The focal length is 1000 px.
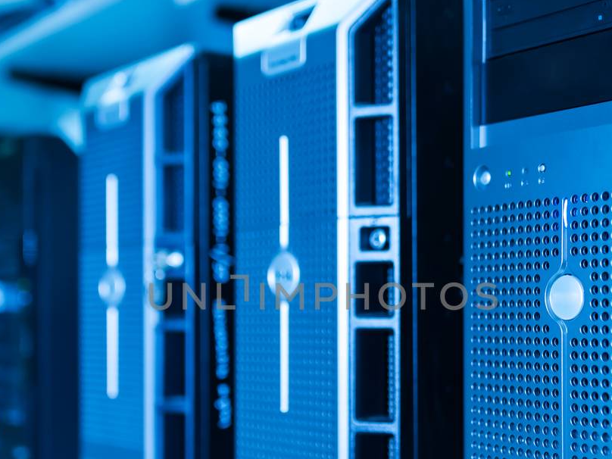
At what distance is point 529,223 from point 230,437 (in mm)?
572

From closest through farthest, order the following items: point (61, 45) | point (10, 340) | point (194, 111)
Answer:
point (194, 111), point (10, 340), point (61, 45)

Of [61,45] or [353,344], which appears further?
[61,45]

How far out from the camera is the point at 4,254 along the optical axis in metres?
1.50

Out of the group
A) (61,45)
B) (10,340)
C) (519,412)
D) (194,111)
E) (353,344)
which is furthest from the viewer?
(61,45)

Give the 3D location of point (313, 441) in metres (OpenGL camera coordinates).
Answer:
(0.01, -0.20, -0.92)

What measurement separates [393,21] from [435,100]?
0.08 metres

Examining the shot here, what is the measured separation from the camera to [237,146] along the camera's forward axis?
106cm

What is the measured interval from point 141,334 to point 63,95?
41.5 inches

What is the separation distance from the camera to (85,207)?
1.29 m

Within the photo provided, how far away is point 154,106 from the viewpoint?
1.18 meters

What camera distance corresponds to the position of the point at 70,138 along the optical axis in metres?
2.21

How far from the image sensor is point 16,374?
145 centimetres

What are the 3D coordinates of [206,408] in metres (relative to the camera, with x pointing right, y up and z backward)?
(-0.11, -0.21, -1.14)

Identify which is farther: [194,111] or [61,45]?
[61,45]

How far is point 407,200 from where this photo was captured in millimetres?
883

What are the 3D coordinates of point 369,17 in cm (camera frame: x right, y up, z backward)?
(6, 19, -91)

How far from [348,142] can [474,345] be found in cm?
25

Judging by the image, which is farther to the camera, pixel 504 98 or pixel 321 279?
pixel 321 279

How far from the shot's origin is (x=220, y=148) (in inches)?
45.7

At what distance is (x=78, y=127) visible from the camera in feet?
7.27

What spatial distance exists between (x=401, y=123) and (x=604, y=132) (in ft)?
0.86

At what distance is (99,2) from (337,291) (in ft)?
2.50
